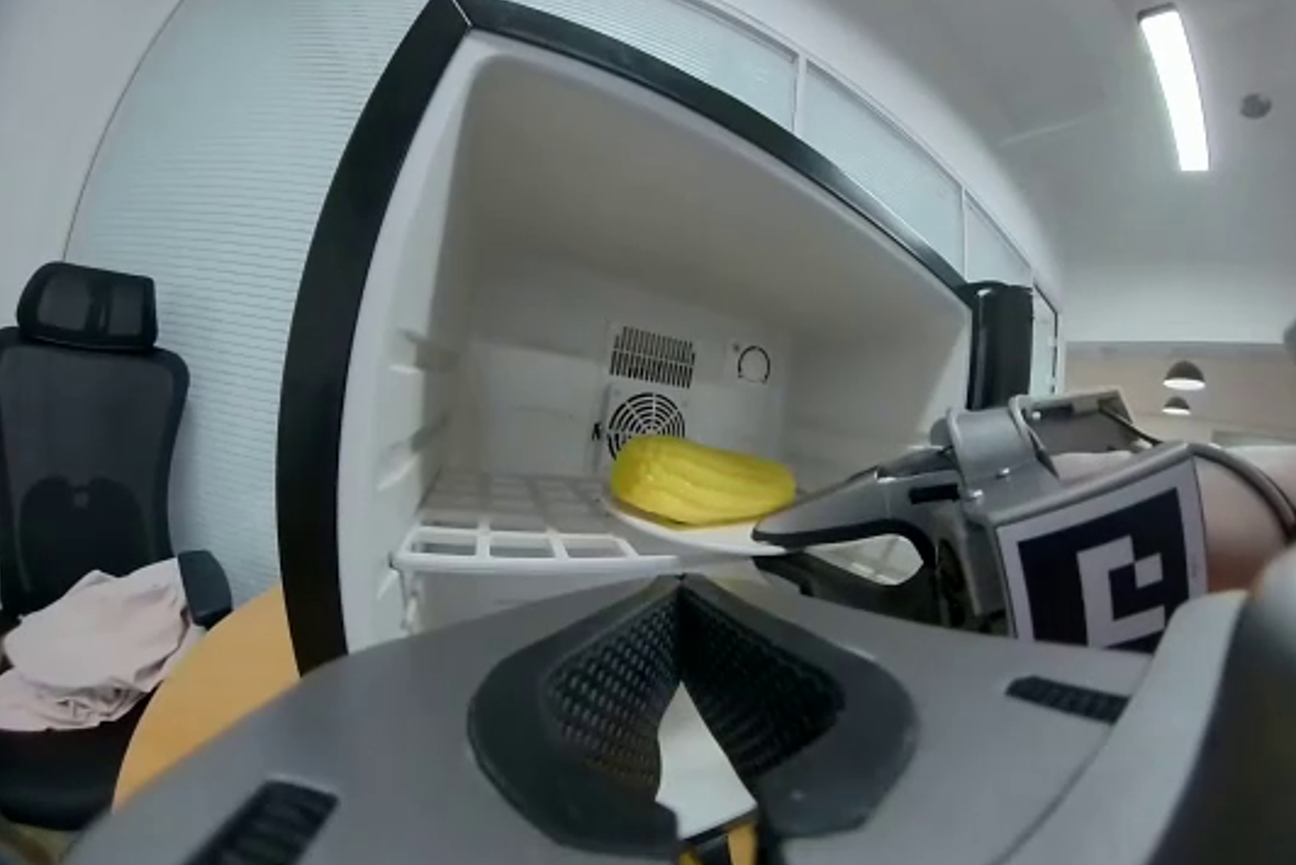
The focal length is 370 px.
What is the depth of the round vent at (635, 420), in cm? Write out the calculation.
Physical size: about 7.0 cm
Edge pixels: (608, 429), (678, 408)
Apparent size = sqrt((678 - 608)^2 + (429 - 408)^2) = 73 px
Distance = focal length * physical size / apparent size = 370 * 7.0 / 73 = 35.5 cm
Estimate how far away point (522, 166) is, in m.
0.147
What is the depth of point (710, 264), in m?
0.251
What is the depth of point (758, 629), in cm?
7.3
